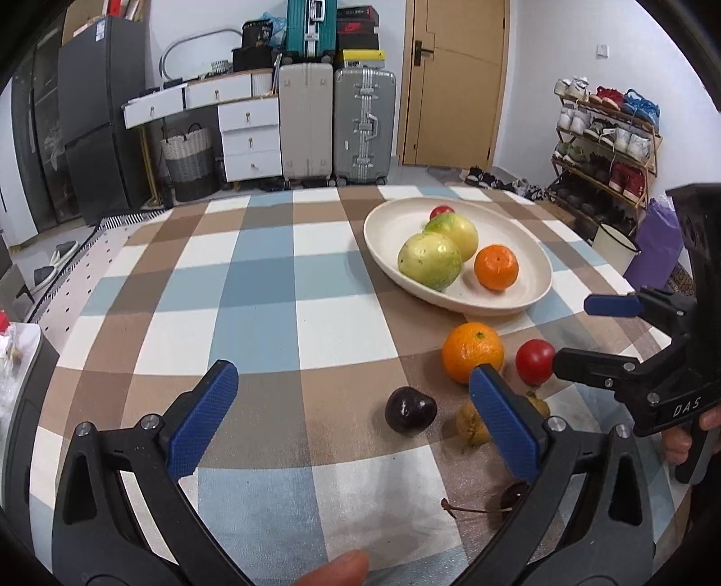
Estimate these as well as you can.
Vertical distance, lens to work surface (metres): 0.153
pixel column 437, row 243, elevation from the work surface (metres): 0.049
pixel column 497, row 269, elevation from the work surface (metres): 0.029
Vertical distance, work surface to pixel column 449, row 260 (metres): 0.041
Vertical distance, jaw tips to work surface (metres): 0.042
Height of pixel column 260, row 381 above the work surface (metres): 0.000
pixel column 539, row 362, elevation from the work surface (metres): 0.024
